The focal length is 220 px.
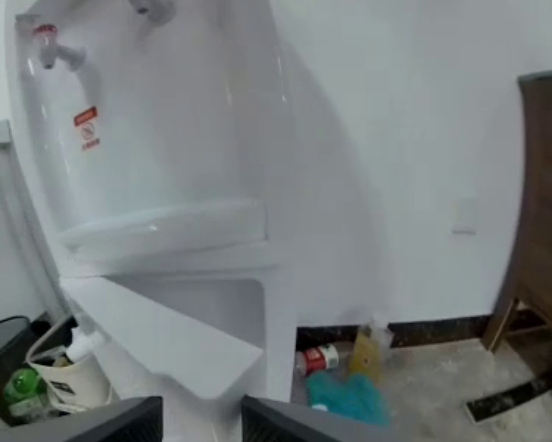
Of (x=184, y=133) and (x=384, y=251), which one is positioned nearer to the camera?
(x=184, y=133)

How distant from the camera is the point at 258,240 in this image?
18.3 centimetres

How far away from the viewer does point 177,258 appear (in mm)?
184

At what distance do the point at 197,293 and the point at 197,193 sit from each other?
0.388 ft

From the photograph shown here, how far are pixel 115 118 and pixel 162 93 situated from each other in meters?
0.055

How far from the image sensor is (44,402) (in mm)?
211

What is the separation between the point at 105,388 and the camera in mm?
252

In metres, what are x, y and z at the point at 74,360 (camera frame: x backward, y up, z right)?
(-0.254, -0.256, -0.382)

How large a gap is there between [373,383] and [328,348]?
0.431 ft

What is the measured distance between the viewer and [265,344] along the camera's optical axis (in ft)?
0.820

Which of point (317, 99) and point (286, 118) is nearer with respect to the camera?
point (286, 118)

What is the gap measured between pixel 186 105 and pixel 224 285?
18.3 cm

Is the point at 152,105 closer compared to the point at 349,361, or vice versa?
the point at 152,105

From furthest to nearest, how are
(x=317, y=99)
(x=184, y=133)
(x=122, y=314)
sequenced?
(x=317, y=99) > (x=184, y=133) > (x=122, y=314)

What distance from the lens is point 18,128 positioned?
0.483 ft

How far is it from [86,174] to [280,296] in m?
0.252

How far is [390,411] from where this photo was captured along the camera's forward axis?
379 mm

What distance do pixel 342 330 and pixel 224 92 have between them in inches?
21.73

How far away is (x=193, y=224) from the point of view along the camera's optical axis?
0.179 m

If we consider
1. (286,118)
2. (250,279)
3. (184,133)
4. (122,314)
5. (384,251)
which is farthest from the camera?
(384,251)

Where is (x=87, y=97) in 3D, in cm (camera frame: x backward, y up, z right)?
(-17.6, 14.4, -17.8)

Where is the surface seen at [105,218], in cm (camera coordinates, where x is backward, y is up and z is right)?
(-19.8, 1.2, -18.1)

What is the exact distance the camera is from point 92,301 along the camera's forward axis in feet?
0.434
